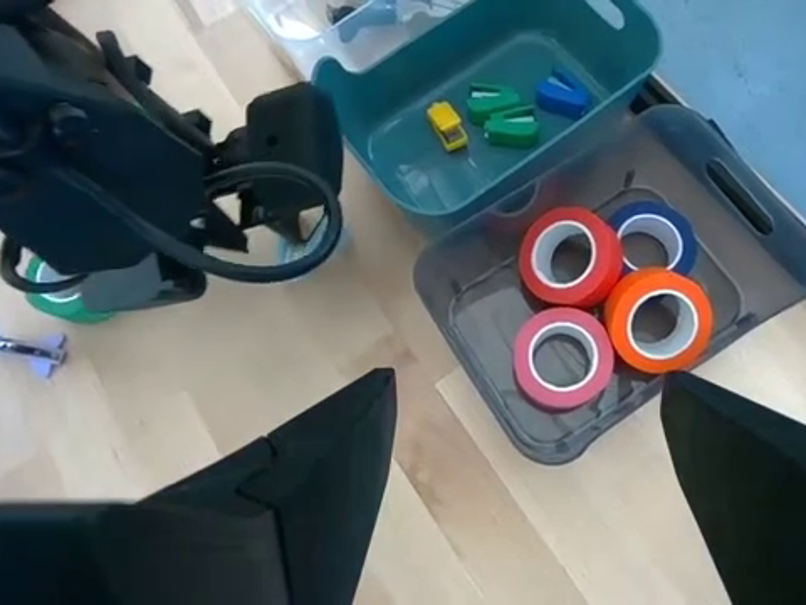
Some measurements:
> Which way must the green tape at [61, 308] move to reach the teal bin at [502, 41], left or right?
Right
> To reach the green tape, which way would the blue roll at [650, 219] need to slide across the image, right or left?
Left
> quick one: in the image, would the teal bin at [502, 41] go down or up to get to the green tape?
Down
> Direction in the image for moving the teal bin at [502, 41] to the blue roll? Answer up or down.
Down
